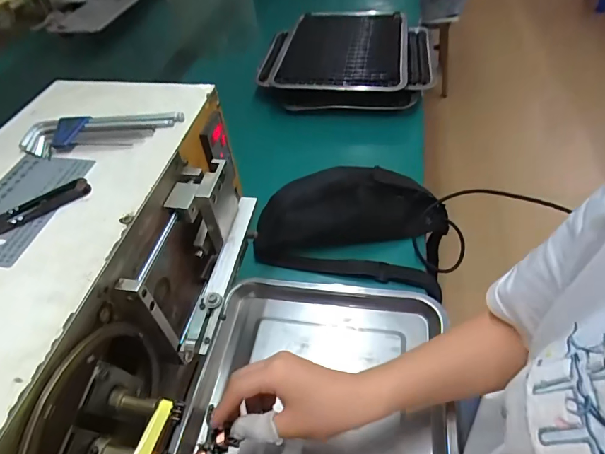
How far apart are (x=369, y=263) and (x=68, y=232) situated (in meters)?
0.384

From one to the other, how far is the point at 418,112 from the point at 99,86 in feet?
1.981

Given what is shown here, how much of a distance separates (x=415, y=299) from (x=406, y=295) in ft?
0.038

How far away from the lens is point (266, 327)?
524mm

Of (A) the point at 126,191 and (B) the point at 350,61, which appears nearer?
(A) the point at 126,191

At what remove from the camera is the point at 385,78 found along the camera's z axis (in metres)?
0.804

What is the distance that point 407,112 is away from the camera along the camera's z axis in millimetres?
829

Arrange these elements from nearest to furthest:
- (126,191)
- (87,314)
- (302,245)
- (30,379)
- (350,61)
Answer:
(30,379), (87,314), (126,191), (302,245), (350,61)

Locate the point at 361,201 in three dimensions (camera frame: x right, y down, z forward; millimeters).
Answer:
(88, -37, 601)

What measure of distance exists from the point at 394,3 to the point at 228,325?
1257mm

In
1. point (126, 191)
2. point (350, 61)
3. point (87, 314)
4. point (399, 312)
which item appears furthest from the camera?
point (350, 61)

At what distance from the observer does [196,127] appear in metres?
0.436

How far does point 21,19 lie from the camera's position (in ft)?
4.250

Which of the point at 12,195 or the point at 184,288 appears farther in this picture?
the point at 184,288

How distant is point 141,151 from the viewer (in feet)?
1.299

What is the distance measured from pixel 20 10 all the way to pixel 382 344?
1.499 metres

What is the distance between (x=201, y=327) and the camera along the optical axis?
1.155 ft

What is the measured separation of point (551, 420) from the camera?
25.0 cm

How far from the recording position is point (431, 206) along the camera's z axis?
0.595 m

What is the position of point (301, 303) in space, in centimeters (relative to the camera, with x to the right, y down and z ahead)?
(-0.1, 10.2, 54.3)

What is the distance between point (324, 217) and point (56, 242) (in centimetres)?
35.9

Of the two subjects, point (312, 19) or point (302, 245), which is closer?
point (302, 245)

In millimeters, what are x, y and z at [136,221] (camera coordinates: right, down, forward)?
(-140, -4, 340)
